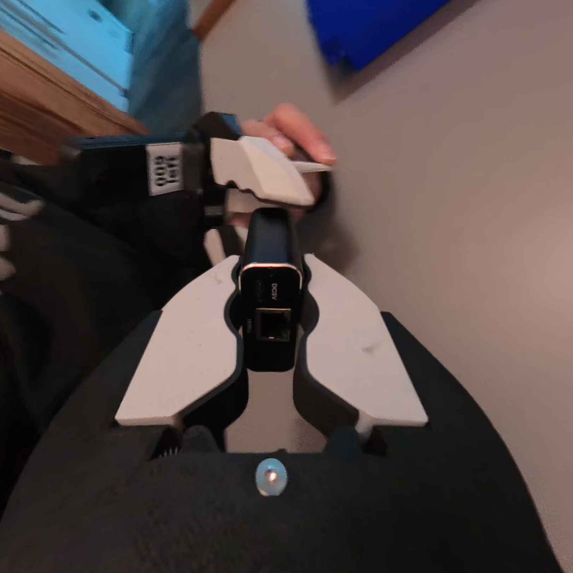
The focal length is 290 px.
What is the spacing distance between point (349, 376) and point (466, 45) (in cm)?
30.2

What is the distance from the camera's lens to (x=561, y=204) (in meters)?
0.179

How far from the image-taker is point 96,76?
10.872ft

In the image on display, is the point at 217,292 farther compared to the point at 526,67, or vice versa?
the point at 526,67

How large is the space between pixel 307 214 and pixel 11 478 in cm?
36.1

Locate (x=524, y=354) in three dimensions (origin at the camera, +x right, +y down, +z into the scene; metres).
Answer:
(0.136, 0.039, 0.173)

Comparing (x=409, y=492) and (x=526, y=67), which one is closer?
(x=409, y=492)

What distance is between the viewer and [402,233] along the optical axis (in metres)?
0.230

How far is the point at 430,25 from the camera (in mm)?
260

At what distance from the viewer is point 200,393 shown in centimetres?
6.8

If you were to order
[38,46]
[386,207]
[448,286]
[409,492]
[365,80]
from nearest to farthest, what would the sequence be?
[409,492], [448,286], [386,207], [365,80], [38,46]

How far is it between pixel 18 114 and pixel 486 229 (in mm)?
888

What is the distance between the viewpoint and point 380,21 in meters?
0.254

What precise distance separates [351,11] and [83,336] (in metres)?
0.394

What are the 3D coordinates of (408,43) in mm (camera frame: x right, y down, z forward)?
(114, -229, 269)

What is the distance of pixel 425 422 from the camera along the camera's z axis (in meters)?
0.065

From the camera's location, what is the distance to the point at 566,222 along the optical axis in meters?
0.175

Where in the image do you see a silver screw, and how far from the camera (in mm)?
[270, 478], 53 mm
